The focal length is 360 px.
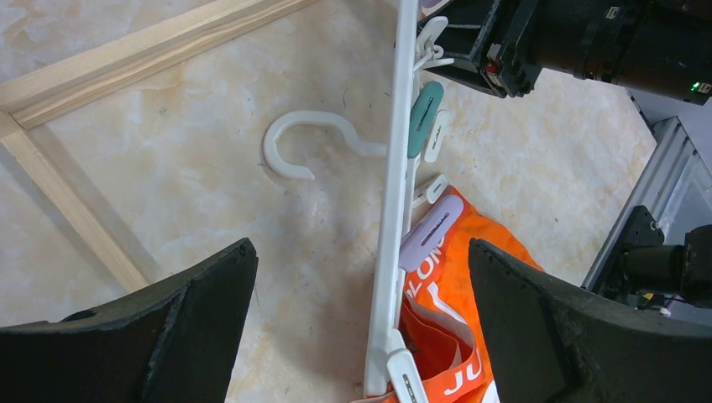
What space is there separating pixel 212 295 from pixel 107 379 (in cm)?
4.3

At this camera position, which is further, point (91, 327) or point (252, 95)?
point (252, 95)

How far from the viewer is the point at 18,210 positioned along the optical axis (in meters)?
0.230

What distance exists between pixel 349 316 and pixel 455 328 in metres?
0.111

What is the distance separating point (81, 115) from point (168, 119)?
0.177 feet

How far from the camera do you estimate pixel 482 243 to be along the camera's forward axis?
0.451 feet

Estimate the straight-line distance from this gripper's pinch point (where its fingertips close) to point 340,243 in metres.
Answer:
0.176

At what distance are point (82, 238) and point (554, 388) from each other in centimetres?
26.2

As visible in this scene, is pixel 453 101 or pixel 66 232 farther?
pixel 453 101

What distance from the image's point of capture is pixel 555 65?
24.5 cm

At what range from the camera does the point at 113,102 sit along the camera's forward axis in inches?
10.26

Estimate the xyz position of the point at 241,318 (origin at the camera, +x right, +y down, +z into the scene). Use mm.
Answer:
(-44, 42, 131)

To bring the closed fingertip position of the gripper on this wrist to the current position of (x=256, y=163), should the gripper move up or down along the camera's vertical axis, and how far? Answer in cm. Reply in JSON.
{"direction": "up", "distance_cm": 5.1}

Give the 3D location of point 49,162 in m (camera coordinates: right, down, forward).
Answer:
(-0.198, -0.025, 0.226)

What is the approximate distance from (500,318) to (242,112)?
0.259 m

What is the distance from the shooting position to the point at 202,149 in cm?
28.3

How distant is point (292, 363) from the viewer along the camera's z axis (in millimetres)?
292

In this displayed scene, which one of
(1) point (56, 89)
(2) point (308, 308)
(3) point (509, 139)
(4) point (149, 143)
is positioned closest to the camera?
(1) point (56, 89)

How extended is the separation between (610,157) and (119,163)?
1.969ft

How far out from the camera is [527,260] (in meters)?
0.397

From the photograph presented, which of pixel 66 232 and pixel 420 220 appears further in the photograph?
pixel 420 220

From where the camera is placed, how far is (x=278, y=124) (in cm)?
31.0

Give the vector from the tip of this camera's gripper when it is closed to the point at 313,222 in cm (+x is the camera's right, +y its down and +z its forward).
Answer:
(-4.2, -0.1, 16.6)

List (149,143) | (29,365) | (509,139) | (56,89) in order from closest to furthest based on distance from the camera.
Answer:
(29,365) < (56,89) < (149,143) < (509,139)

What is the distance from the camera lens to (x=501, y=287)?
11.4 cm

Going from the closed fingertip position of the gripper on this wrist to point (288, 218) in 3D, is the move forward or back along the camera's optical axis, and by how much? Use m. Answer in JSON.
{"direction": "forward", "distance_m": 0.156}

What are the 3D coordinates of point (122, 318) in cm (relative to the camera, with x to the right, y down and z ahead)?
(-4.8, 2.3, 7.1)
